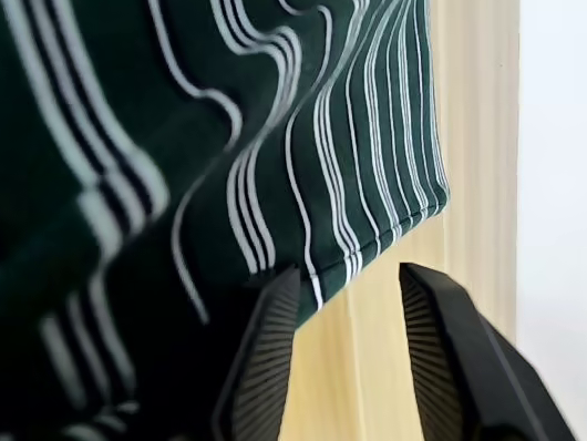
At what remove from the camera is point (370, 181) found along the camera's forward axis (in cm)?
15.4

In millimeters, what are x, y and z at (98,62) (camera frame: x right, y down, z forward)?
(-42, -33, 77)

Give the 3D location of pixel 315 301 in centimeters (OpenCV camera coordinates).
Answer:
(0.8, 3.0, 12.0)

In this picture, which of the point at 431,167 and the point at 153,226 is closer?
the point at 153,226

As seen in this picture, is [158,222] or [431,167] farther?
[431,167]

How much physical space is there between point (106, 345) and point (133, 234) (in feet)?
0.085

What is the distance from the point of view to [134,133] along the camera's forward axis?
79 millimetres

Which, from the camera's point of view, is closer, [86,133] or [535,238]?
[86,133]

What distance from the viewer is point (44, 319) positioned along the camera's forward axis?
0.227 ft

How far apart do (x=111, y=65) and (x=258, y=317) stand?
0.062 metres

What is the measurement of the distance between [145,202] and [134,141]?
1.3 centimetres

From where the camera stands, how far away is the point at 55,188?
69 millimetres

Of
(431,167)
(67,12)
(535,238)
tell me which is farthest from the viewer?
(535,238)

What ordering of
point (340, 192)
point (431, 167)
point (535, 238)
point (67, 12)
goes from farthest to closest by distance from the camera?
point (535, 238)
point (431, 167)
point (340, 192)
point (67, 12)

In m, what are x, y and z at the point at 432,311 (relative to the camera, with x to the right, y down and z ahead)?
(0.028, 0.019, 0.065)

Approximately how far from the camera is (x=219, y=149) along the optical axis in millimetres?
91

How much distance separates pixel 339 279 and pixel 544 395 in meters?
0.081

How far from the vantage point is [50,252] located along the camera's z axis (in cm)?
6.9

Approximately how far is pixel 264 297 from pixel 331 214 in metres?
0.062

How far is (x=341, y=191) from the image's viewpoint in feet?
0.438

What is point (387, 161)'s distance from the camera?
6.54 inches

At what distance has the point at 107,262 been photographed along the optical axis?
0.076m

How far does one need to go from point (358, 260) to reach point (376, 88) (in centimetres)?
7.8
